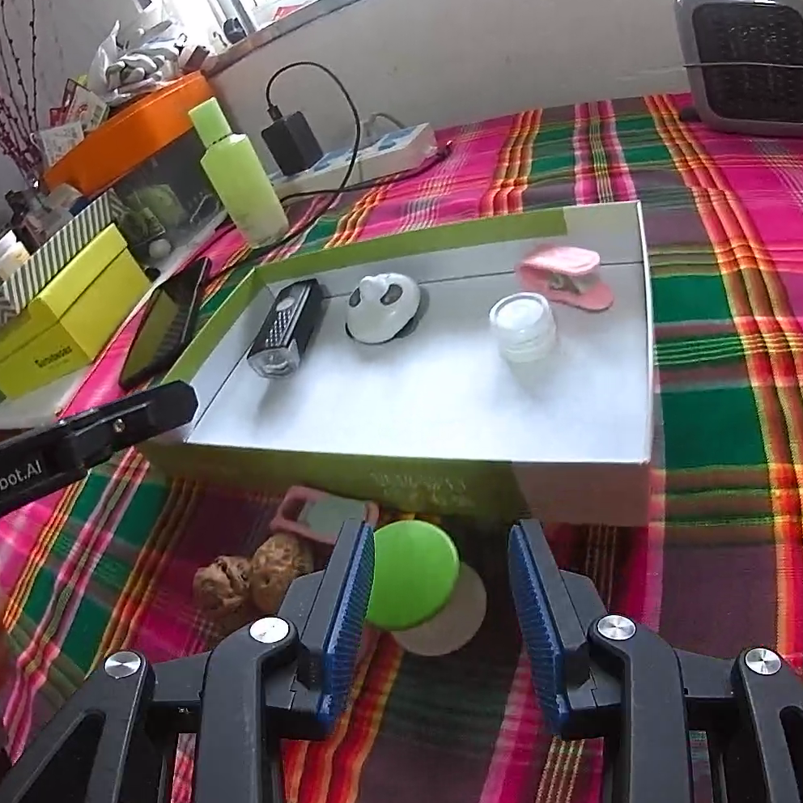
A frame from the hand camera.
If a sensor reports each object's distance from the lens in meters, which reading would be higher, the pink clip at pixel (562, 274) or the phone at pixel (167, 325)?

the phone

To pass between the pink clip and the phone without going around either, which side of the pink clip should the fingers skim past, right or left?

left

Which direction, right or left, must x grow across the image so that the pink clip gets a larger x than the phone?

right

